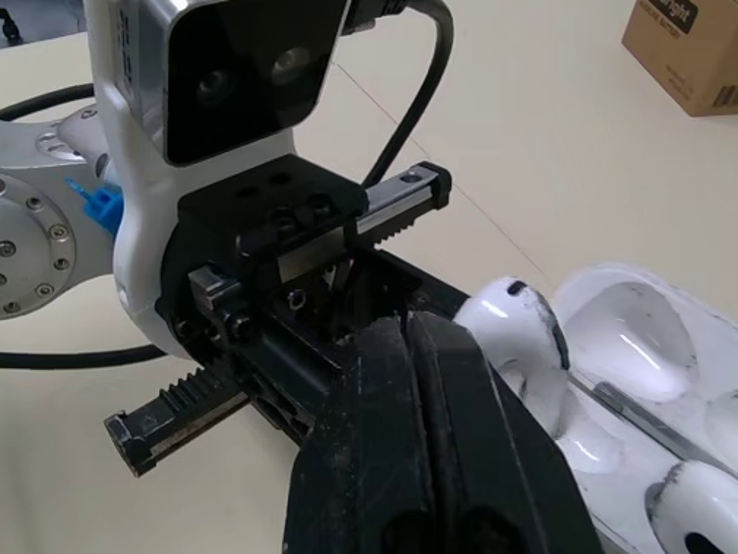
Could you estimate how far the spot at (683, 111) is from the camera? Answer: Roughly 49.3cm.
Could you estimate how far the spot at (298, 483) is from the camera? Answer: Roughly 6.4cm.
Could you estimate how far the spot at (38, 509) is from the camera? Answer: Roughly 25.0cm.
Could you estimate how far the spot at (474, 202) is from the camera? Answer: Roughly 40.4cm.
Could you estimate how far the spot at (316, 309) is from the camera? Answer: Roughly 16.0cm.
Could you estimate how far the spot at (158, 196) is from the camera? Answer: Roughly 14.5cm.
